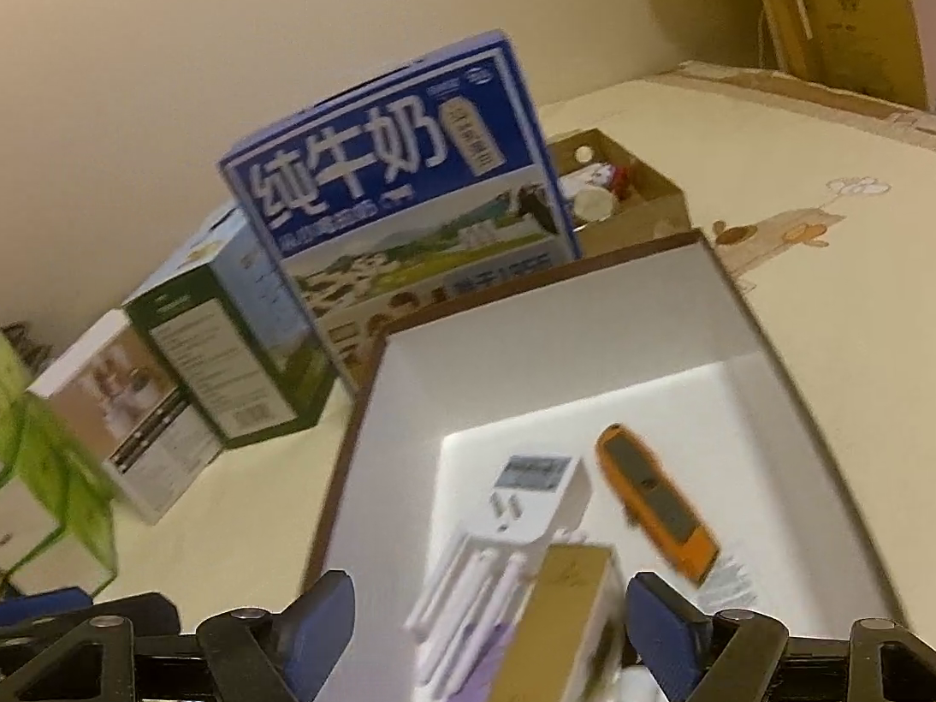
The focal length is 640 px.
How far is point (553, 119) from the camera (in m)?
1.129
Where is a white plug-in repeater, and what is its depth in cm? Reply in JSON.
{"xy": [531, 497], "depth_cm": 39.8}
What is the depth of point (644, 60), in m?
1.194
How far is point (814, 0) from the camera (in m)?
0.794
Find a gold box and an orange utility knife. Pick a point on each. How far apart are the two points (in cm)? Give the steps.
Gold box: pixel (553, 652), depth: about 28.5 cm
Orange utility knife: pixel (654, 502), depth: about 38.1 cm
Difference in the image plane: about 9.2 cm
Depth difference = 38.1 - 28.5 = 9.6 cm
Straight-line distance = sqrt(difference in the image plane^2 + depth difference^2) = sqrt(9.2^2 + 9.6^2) = 13.3 cm
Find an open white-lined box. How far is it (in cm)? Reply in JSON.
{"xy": [791, 385], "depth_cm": 27.8}
